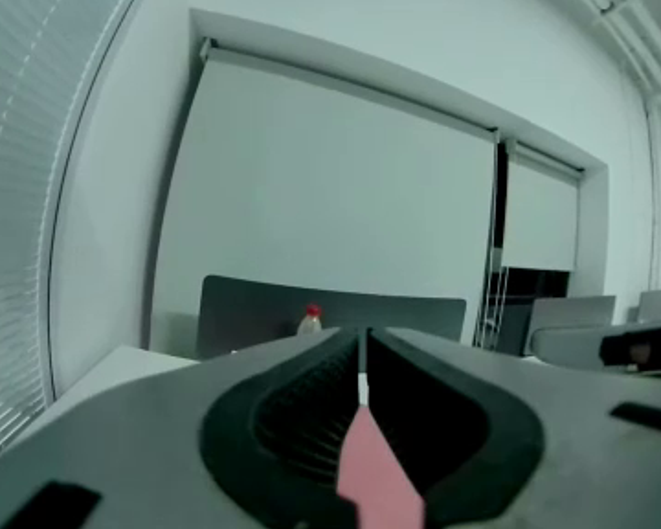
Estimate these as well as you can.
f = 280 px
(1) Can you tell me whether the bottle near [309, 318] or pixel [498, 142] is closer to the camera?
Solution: bottle near [309, 318]
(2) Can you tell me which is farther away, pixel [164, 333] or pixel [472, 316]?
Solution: pixel [472, 316]
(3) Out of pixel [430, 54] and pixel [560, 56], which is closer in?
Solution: pixel [430, 54]
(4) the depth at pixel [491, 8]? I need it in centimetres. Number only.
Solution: 78.4
